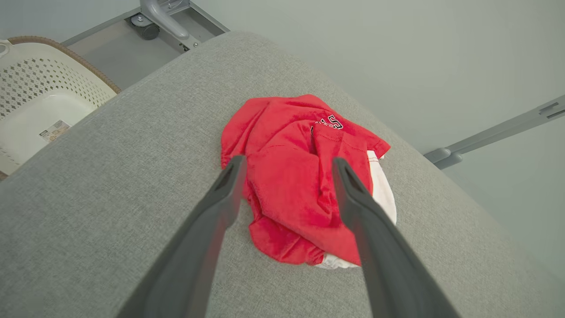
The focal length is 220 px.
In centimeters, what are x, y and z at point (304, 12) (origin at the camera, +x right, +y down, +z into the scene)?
(6.0, -35.2, 54.0)

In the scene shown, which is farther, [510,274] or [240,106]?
[510,274]

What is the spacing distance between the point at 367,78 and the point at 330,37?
148 mm

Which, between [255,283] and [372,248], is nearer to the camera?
[372,248]

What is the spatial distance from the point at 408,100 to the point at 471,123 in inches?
6.74

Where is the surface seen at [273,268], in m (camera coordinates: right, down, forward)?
(-0.007, 0.109, 0.200)

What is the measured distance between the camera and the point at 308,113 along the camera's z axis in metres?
0.253

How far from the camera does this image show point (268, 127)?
0.207m

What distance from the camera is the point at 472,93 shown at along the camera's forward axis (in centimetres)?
50.1

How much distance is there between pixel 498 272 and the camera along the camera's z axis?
31.0 centimetres

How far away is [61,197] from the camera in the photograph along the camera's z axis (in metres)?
0.172

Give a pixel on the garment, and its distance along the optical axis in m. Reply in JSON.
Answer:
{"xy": [300, 190], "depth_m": 0.197}

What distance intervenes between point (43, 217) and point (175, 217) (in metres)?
0.101

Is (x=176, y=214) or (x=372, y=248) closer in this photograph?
(x=372, y=248)

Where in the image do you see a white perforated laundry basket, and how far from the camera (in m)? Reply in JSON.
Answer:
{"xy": [40, 101], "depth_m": 0.465}

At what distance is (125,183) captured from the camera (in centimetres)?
18.9

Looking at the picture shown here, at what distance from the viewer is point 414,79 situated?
1.771ft

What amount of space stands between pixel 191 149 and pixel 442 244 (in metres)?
0.342

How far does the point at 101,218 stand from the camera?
0.572ft
